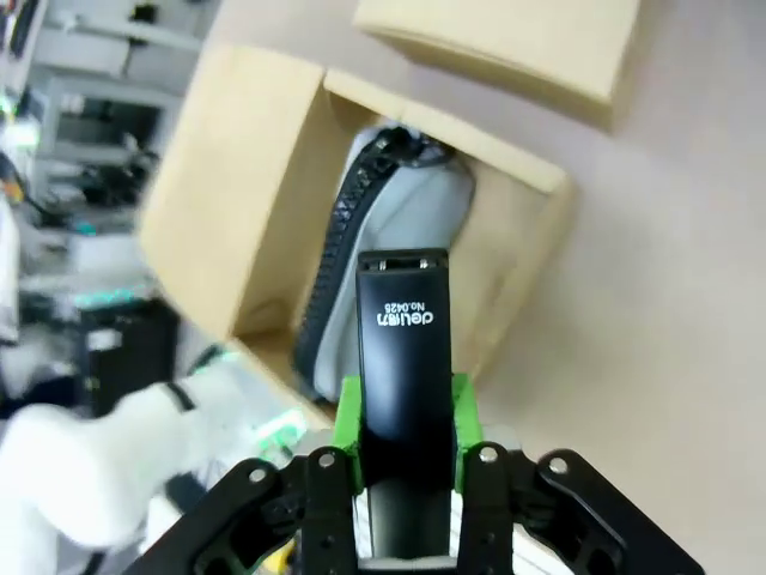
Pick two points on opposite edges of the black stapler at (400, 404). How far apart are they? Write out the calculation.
Real span ≈ 2.6 cm
Opposite edges: (362, 405), (451, 403)
Span in pixels = √((451 - 362)² + (405 - 403)²) = 89 px
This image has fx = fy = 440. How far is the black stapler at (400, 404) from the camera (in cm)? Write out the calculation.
Distance = focal length × real span / span in pixels = 440 × 2.6 / 89 = 12.9 cm
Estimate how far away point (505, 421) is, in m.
0.333
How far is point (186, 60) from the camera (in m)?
1.729
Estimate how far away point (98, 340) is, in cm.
166.7
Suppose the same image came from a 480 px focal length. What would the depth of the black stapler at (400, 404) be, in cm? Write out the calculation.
Distance = focal length × real span / span in pixels = 480 × 2.6 / 89 = 14.0 cm
